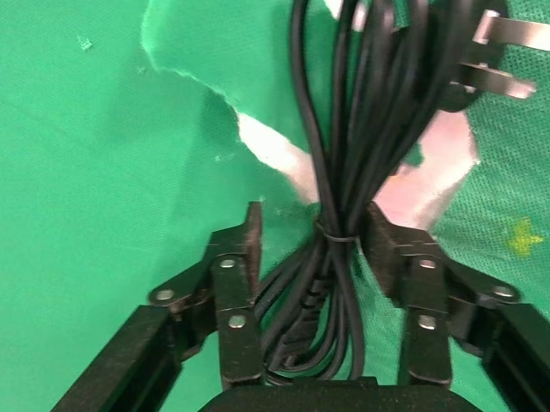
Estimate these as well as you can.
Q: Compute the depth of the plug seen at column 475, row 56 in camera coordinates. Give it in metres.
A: 0.118
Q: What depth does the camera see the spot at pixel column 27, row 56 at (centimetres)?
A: 20.2
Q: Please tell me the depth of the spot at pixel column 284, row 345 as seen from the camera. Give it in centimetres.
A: 18.5
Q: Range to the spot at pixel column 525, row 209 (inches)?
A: 5.7
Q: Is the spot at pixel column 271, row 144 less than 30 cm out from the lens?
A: Yes.
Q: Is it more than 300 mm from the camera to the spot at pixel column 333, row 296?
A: No.
